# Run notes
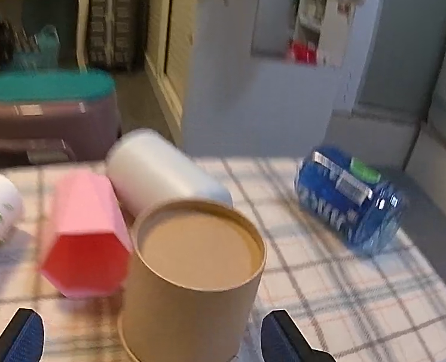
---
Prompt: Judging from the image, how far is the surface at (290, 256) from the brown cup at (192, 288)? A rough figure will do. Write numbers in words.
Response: one hundred seventy-eight millimetres

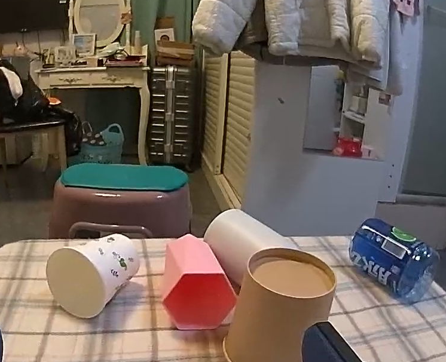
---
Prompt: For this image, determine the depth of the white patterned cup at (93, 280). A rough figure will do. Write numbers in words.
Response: two hundred ninety-nine millimetres

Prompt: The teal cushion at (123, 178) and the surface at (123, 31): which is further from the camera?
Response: the surface at (123, 31)

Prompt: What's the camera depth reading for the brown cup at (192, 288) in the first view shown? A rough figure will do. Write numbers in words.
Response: one hundred sixty-five millimetres

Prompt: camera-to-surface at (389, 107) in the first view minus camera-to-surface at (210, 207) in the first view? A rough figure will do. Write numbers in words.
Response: one thousand three hundred eighty-three millimetres

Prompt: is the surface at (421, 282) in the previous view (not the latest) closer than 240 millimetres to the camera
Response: no

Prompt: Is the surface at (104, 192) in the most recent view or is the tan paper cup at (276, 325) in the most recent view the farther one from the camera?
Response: the surface at (104, 192) in the most recent view

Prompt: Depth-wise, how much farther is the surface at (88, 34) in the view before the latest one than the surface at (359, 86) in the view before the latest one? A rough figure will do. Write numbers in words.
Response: five hundred sixty-seven millimetres

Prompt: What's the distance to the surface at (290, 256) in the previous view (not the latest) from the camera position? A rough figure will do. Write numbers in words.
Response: three hundred twenty-five millimetres

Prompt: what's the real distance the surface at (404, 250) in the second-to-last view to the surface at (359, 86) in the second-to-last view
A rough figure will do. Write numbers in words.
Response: one thousand two hundred seventy-one millimetres

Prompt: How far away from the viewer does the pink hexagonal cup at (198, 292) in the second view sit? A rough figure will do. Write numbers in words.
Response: three hundred eleven millimetres

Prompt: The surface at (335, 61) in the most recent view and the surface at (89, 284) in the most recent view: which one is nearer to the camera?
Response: the surface at (89, 284) in the most recent view

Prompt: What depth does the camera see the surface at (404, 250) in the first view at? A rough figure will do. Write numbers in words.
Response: three hundred sixty-four millimetres

